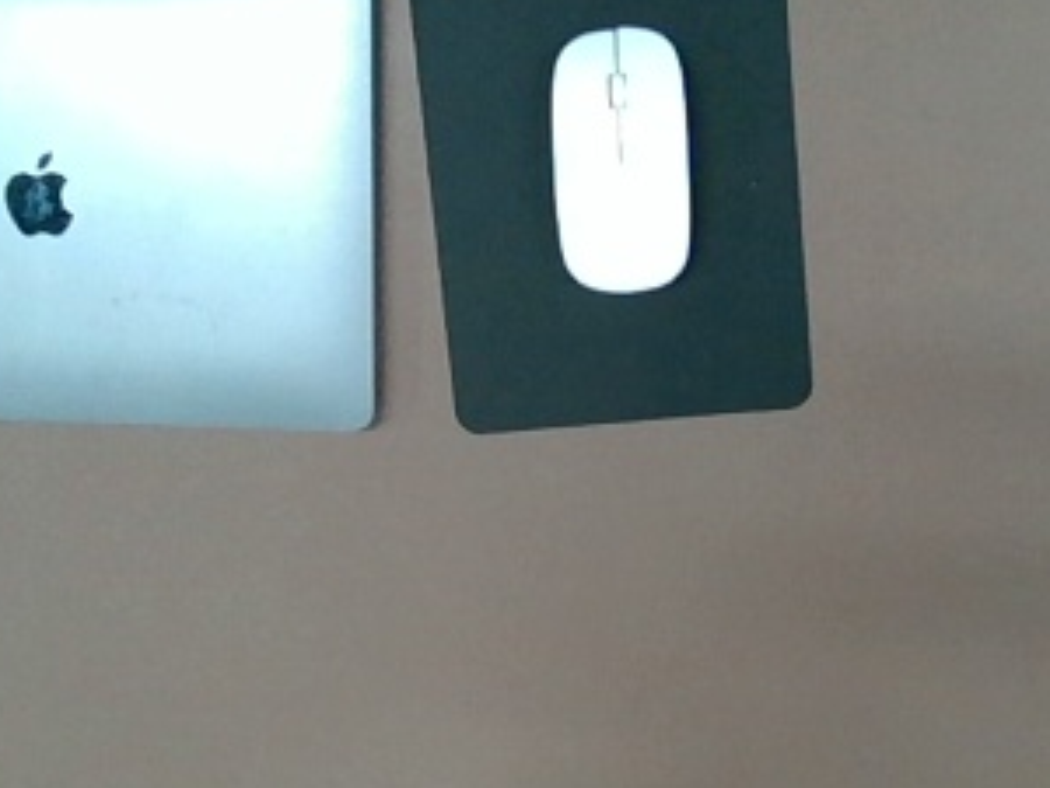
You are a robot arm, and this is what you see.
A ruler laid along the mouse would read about 113mm.
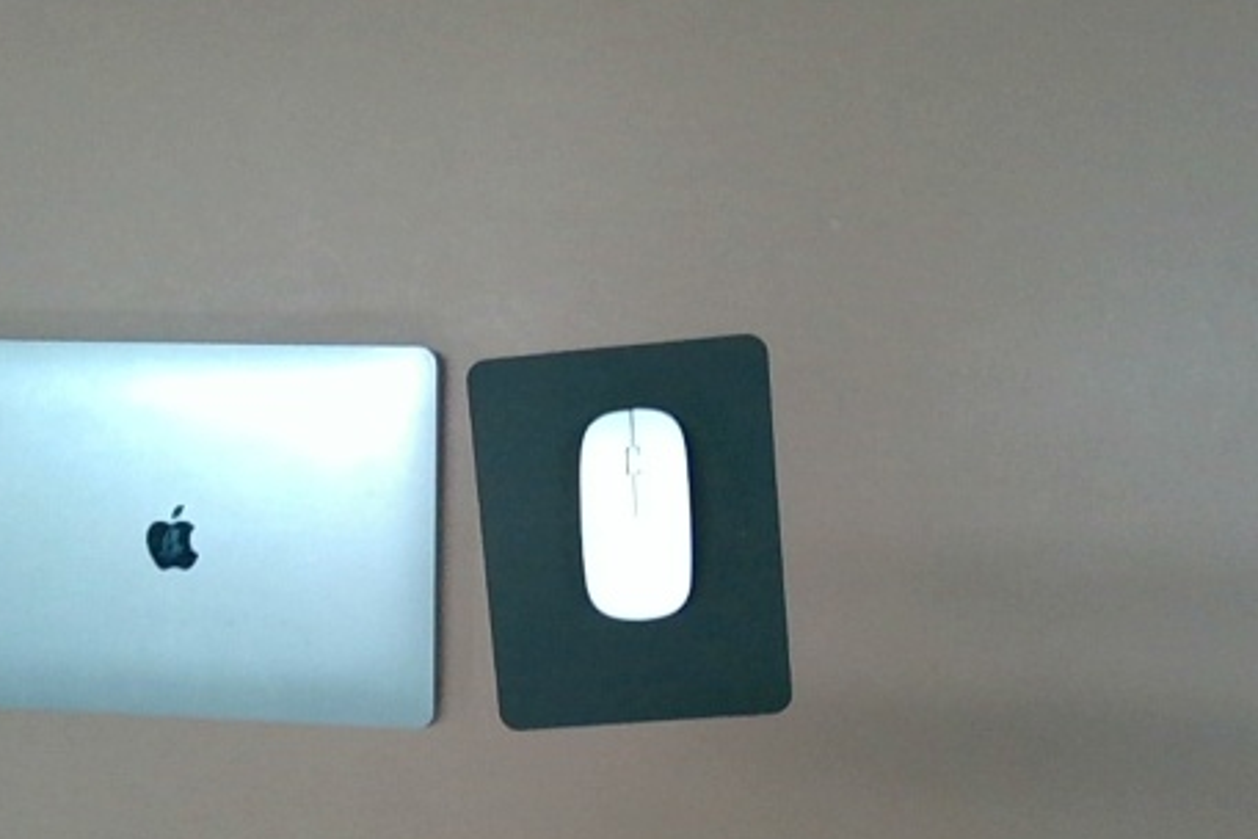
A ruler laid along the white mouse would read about 113mm.
